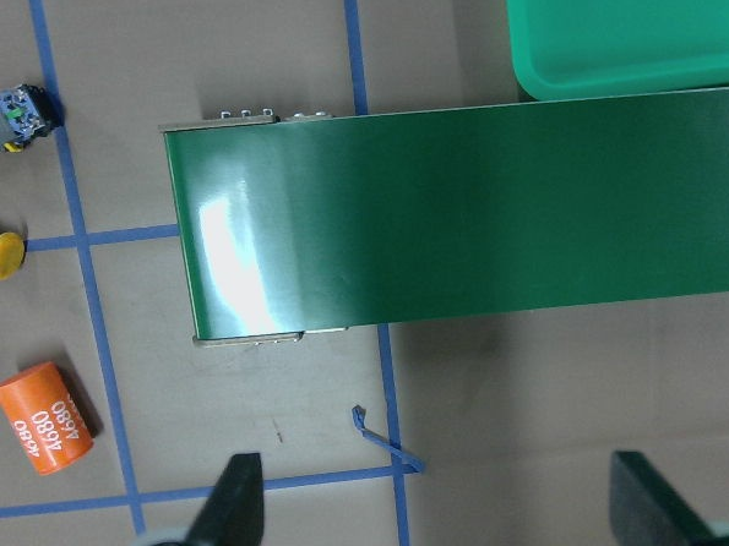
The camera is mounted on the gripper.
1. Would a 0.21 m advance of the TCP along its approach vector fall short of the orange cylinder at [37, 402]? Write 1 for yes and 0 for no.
1
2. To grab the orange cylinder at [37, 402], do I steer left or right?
With respect to the fingers, the orange cylinder at [37, 402] is located on the left.
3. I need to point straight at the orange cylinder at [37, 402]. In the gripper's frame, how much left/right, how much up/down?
The in-plane displacement from the gripper axis to the orange cylinder at [37, 402] amounts to 0.298 m left and 0.090 m down.
